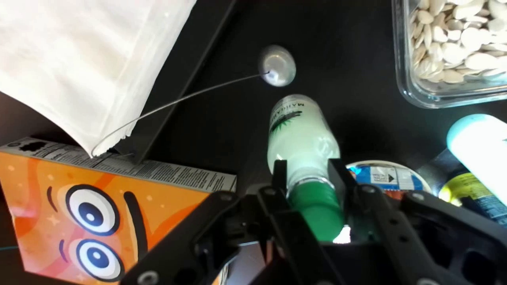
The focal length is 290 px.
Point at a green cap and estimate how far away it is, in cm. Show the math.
Position in the image: (312, 197)
Endpoints: (301, 183), (339, 232)
Apparent size = √((339 - 301)² + (232 - 183)²) = 62 px
True size ≈ 2.8 cm
Distance = focal length · true size / apparent size = 290 · 2.8 / 62 = 13.1 cm
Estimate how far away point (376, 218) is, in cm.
10.0
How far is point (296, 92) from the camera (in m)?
0.301
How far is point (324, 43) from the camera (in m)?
0.277
